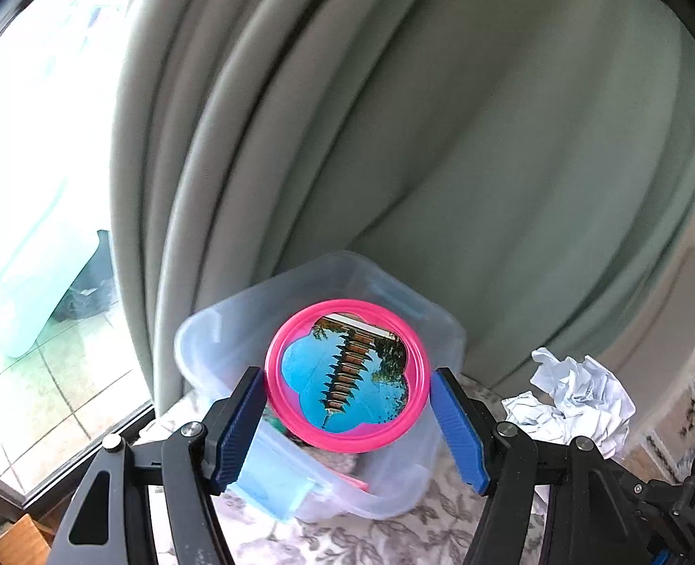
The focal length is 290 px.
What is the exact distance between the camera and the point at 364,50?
10.23 inches

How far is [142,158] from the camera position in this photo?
0.206 m

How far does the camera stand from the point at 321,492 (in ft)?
0.466

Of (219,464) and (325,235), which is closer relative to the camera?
(219,464)

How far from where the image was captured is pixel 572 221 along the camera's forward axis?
0.343 m

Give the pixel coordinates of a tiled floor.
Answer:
(64, 388)

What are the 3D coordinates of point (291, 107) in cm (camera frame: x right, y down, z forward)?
(-4.2, -13.4, 19.1)

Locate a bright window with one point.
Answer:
[40,171]

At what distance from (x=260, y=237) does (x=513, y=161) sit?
0.352 m

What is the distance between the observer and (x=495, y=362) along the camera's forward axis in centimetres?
48.9

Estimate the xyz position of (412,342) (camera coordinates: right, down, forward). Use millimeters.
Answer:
(28, 25, 119)

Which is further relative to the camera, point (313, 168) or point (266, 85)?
point (313, 168)

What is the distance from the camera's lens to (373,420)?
0.107m

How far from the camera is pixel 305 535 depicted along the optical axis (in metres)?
0.215

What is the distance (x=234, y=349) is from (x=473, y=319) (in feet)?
1.301

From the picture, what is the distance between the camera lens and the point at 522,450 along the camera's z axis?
0.060 meters

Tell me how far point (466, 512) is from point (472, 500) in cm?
2.7

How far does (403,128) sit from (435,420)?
0.366 m

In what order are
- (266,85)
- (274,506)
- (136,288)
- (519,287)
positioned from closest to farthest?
(274,506), (266,85), (136,288), (519,287)
